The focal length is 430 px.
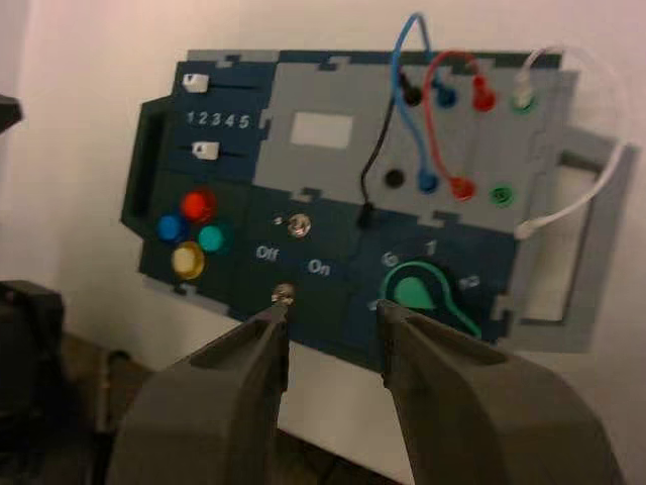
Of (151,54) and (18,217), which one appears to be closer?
(151,54)

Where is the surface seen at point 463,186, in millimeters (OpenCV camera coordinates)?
(87, -35, 269)

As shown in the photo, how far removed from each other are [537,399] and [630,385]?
0.255 meters

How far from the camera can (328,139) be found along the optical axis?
12.39 inches

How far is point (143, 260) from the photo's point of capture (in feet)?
1.271

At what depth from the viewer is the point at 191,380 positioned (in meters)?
0.079

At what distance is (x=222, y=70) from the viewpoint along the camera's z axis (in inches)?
14.12

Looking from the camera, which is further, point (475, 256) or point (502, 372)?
point (475, 256)

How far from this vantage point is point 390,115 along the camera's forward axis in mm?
295

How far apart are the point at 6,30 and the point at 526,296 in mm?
781

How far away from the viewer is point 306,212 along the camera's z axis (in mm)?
320

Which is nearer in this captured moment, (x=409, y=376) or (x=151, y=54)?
(x=409, y=376)

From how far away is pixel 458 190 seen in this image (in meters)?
0.271

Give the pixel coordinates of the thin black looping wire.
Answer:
(377, 151)

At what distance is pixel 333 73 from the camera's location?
315 millimetres

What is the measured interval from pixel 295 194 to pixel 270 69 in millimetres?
104

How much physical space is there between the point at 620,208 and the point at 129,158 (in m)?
0.507

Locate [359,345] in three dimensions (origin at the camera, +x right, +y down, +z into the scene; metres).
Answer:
(0.025, 0.071, 0.297)
